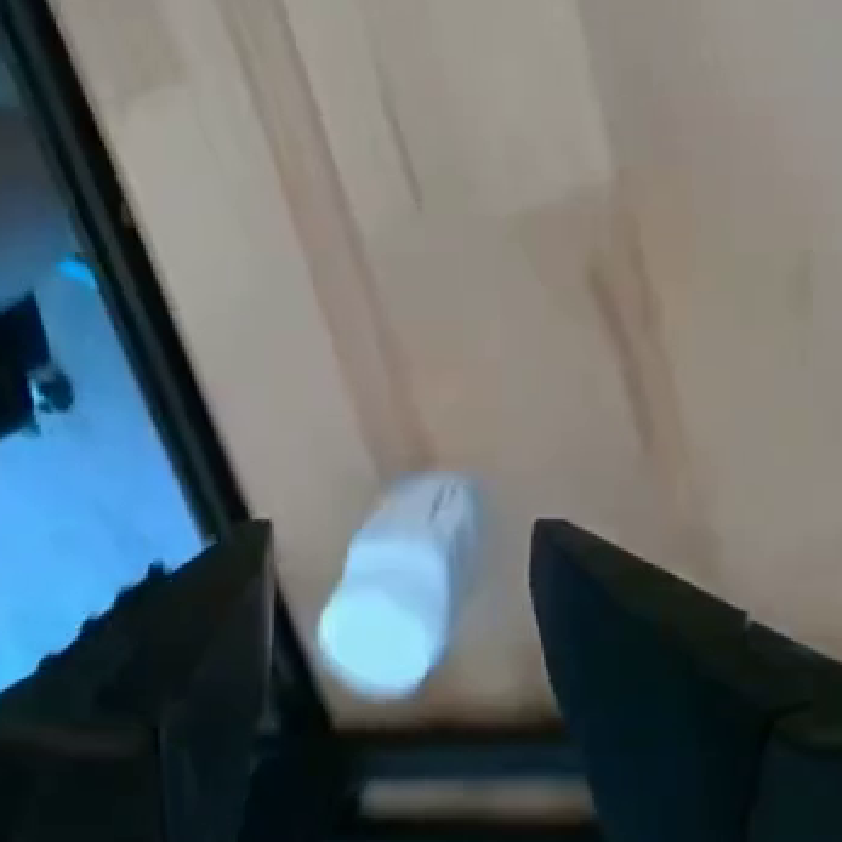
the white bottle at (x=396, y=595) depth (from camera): 25.3 cm
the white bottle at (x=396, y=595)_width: 4.1 cm
